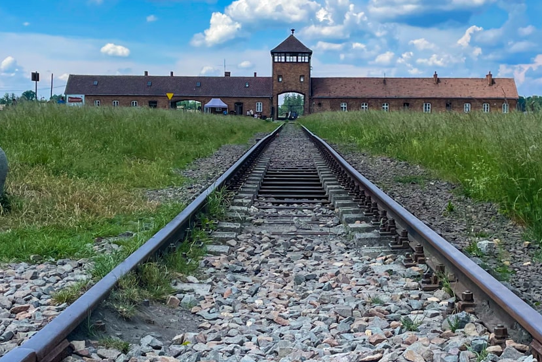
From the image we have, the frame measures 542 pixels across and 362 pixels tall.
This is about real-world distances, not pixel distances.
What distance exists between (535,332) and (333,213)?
449 cm

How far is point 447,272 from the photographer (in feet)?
13.5

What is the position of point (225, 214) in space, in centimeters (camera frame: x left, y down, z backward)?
(50, 37, -672)

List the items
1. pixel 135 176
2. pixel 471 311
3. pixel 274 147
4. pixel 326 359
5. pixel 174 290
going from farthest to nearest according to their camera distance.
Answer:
pixel 274 147 → pixel 135 176 → pixel 174 290 → pixel 471 311 → pixel 326 359

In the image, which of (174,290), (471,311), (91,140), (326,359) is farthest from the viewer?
(91,140)

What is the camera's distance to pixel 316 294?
417 centimetres

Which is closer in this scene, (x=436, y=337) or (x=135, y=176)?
(x=436, y=337)

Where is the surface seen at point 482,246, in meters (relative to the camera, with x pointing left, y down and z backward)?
(-1.79, 0.56, -5.13)

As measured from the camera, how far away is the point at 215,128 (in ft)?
78.9

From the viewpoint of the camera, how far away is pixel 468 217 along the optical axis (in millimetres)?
6523

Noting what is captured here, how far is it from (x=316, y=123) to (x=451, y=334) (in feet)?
113

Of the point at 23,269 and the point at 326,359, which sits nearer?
the point at 326,359

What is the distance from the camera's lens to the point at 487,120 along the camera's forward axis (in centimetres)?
1027

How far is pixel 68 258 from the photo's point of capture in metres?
4.96

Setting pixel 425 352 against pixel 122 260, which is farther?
pixel 122 260

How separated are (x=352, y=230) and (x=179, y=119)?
52.9ft

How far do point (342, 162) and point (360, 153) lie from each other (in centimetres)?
454

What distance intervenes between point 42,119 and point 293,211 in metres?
7.42

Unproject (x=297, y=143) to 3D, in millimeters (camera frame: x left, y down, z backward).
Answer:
(-933, -1286, -21113)

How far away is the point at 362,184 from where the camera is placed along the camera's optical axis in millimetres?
7950

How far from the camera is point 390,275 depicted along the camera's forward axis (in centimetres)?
456

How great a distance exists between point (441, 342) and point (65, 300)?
221 centimetres

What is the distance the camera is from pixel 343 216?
260 inches
